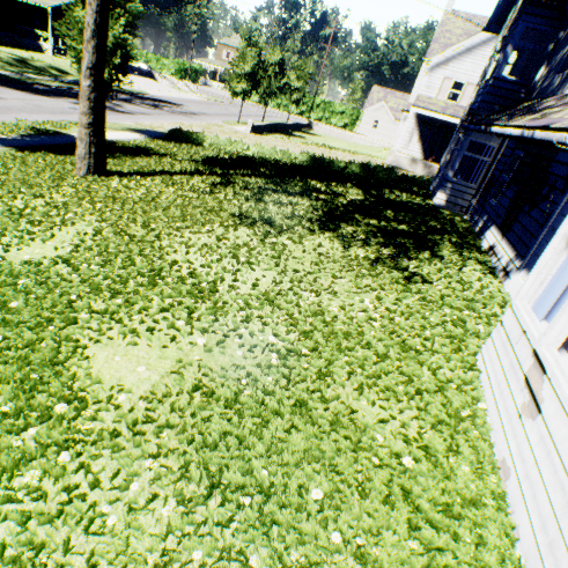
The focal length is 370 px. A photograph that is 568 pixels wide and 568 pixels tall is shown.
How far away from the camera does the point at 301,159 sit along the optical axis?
17.6 meters

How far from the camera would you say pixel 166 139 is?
1838cm

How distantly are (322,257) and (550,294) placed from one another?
13.3 ft

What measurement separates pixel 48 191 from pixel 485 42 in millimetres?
31848

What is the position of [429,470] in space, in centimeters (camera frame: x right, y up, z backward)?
(125, -161, -336)

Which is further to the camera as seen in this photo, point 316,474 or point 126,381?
point 126,381

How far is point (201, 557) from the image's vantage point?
2490mm

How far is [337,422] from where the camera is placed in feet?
12.2

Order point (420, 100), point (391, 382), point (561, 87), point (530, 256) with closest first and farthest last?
point (391, 382), point (530, 256), point (561, 87), point (420, 100)

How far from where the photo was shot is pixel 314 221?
9371mm

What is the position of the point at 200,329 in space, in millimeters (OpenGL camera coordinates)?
(-1052, -553, -4589)

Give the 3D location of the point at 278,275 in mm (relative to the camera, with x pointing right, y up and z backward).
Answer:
(-120, 155, -6413)

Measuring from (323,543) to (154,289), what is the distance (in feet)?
12.1

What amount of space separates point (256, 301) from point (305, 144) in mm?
27315

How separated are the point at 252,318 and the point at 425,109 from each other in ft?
86.2

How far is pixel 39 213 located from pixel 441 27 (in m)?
34.9

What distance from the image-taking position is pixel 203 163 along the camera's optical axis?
1396 centimetres

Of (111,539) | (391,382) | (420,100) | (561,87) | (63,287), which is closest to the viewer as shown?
(111,539)

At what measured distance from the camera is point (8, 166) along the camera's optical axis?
9929 mm

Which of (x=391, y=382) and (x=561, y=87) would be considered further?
(x=561, y=87)

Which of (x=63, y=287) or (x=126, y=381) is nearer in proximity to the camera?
(x=126, y=381)

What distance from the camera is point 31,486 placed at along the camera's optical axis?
2576 millimetres

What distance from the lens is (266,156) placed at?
1792cm
